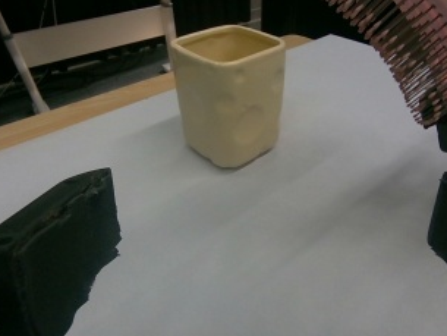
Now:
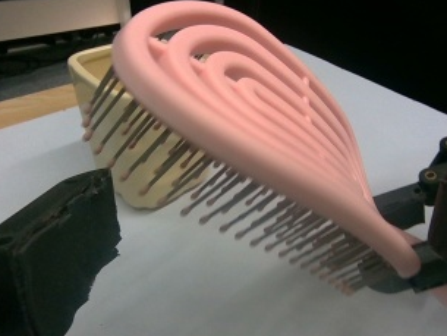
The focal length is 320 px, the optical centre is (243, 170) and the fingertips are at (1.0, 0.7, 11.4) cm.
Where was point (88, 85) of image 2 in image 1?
[195, 64]
